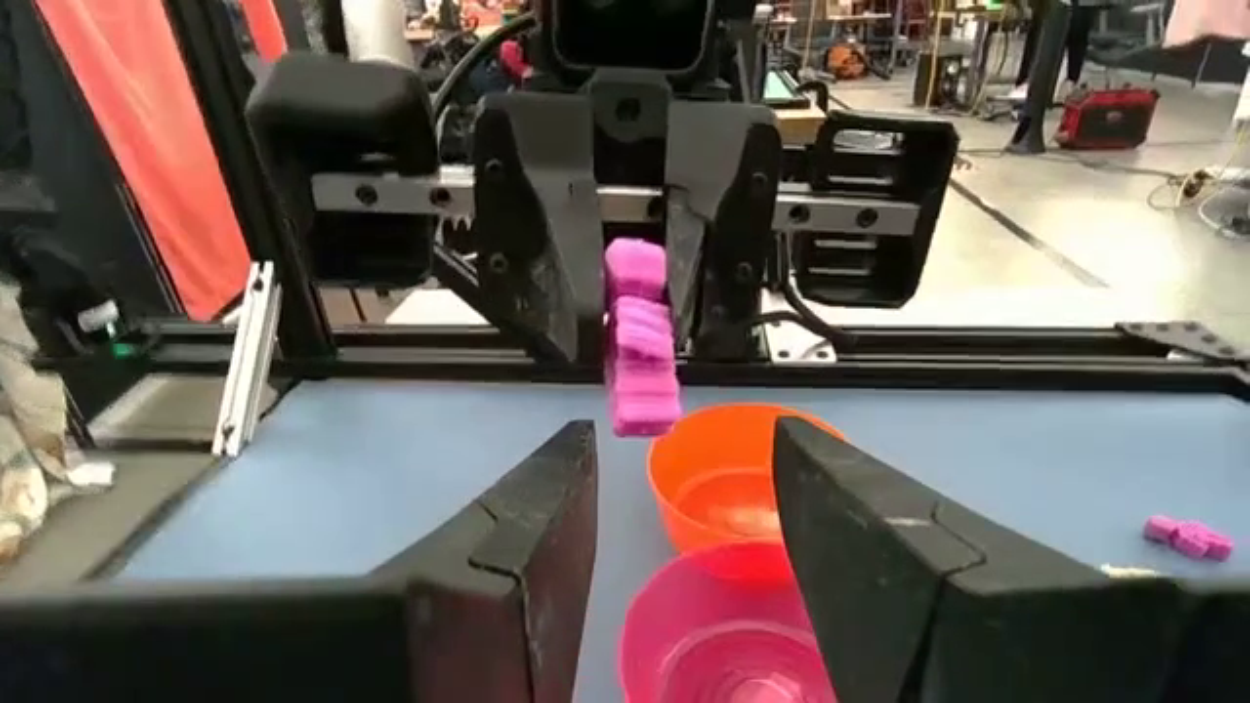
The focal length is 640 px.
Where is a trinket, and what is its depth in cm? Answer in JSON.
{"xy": [641, 356], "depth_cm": 10.9}
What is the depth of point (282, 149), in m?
0.17
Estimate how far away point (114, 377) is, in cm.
56.5
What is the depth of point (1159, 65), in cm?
383.9
